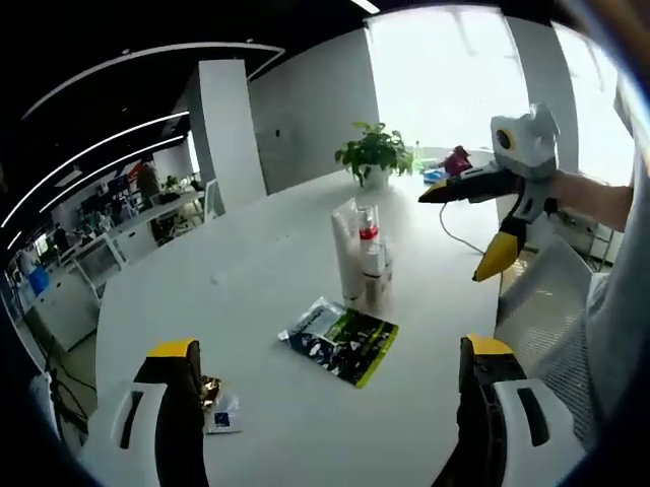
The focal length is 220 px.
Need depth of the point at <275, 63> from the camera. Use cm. 253.0 cm
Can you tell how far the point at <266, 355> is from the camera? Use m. 0.294 m
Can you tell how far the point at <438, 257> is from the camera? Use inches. 18.2 in
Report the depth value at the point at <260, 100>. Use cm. 303.6 cm
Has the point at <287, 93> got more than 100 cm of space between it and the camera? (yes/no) Yes
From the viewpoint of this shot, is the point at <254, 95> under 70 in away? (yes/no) No
